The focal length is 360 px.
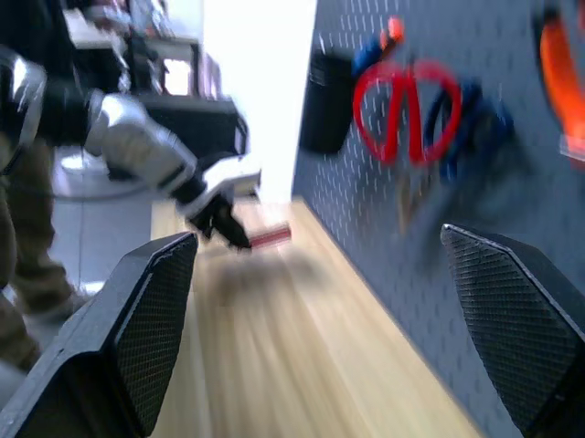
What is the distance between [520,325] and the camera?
2.81 inches

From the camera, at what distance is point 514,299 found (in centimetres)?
7.3

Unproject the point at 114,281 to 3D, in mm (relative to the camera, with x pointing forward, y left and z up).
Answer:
(69, 33, -12)

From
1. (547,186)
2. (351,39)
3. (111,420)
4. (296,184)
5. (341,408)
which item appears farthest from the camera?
(296,184)

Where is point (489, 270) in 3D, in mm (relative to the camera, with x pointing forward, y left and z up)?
(82, -46, -12)

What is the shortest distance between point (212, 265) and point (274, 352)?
17.3 cm

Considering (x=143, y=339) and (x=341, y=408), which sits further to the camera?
(x=341, y=408)

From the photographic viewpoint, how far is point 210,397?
1.070 feet

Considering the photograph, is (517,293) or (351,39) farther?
(351,39)

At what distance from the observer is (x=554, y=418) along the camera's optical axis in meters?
0.065

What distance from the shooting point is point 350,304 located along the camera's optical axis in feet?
1.508

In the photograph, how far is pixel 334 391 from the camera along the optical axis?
0.343 meters

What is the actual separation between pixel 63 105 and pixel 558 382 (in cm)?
42.1

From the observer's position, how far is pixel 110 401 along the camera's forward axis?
2.41 inches

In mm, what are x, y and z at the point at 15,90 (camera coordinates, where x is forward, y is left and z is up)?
(326, 249, 117)

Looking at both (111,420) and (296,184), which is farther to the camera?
(296,184)

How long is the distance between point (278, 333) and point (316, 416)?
10.4cm

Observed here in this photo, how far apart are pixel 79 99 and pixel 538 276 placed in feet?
1.352

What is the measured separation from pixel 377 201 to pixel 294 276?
152 millimetres

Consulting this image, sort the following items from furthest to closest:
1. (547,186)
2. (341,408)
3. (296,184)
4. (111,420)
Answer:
1. (296,184)
2. (341,408)
3. (547,186)
4. (111,420)

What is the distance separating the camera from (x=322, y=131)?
17.16 inches

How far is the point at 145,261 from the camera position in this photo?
0.242ft

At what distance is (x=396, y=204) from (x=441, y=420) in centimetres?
23.3
